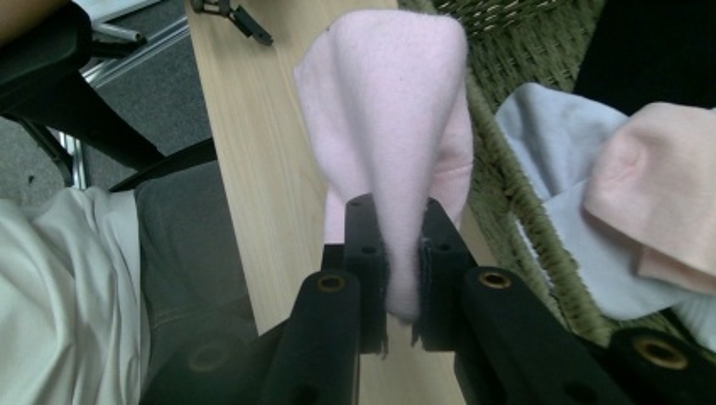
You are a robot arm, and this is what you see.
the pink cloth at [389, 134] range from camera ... 91 millimetres
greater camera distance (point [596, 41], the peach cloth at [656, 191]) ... point [596, 41]
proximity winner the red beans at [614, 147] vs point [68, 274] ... not in frame
